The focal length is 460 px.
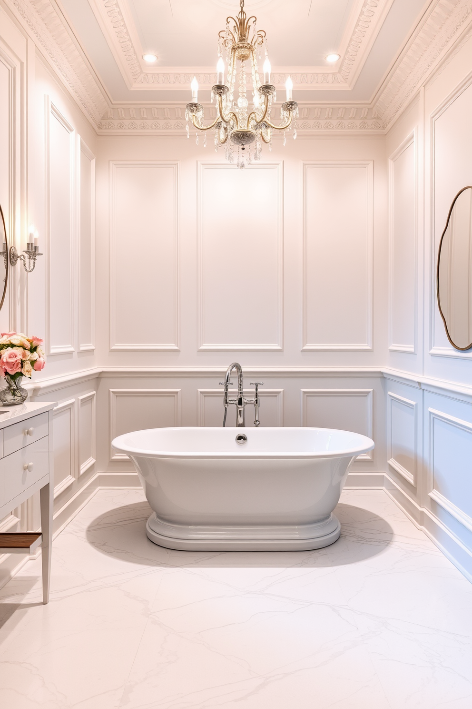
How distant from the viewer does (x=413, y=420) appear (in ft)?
9.43

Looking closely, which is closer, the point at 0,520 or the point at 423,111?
the point at 0,520

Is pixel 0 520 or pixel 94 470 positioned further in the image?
pixel 94 470

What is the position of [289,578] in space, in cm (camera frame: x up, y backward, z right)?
(-106, -215, 25)

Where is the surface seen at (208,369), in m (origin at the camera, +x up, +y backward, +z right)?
(-0.11, -3.36, -0.20)

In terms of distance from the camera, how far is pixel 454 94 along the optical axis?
2.33 m

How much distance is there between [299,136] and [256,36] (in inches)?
34.5

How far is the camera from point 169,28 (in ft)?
8.50

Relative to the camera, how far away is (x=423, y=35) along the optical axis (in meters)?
2.47

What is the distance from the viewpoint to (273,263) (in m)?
3.39

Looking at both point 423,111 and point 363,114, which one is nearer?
point 423,111

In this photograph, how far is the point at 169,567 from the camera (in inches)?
88.3

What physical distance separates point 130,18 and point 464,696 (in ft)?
11.0

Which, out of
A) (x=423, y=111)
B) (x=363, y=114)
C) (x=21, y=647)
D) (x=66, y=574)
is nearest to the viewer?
(x=21, y=647)

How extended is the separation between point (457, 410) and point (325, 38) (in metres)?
2.25

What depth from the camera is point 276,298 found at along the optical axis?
339 cm

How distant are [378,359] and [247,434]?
1172mm

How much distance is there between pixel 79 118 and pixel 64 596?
283 centimetres

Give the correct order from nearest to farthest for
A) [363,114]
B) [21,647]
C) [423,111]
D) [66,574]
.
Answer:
[21,647] < [66,574] < [423,111] < [363,114]

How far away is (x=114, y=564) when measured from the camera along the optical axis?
2260 millimetres

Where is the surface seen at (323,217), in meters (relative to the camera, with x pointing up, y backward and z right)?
(1.02, -3.38, 0.65)

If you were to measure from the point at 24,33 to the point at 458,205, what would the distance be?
7.53 ft

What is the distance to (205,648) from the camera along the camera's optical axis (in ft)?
5.41
